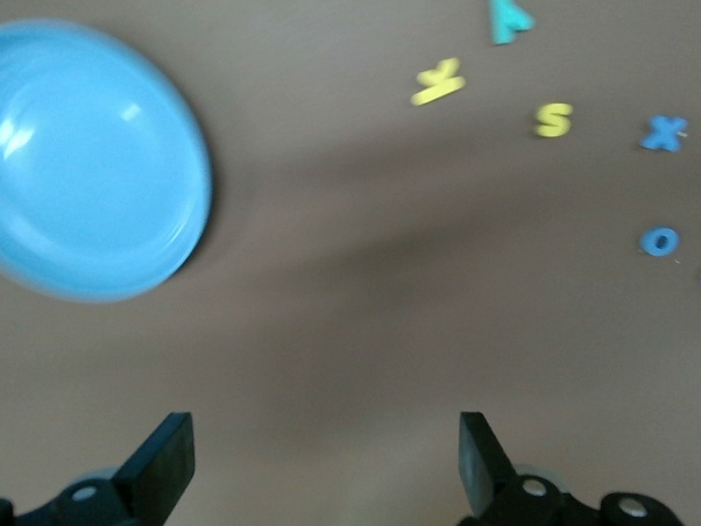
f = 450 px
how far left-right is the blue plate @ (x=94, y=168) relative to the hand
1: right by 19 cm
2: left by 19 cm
2
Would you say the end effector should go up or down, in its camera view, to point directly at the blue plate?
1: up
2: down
1
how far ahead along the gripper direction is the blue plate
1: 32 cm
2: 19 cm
2
